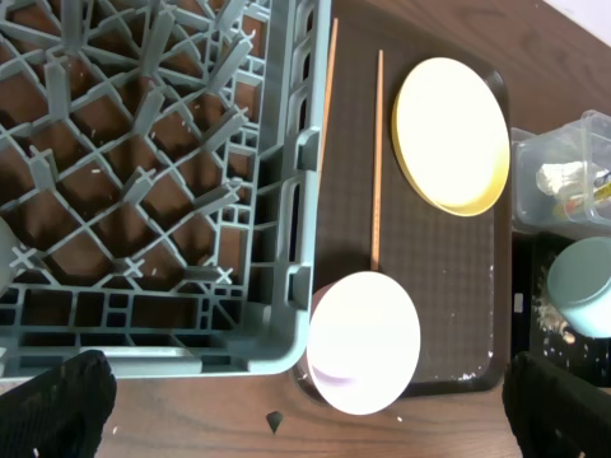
- point (187, 113) camera range (mm): 328
- point (609, 213) observed depth (mm): 633
- camera range to point (358, 101) (mm): 433
- lens-to-point (470, 43) distance (mm): 536
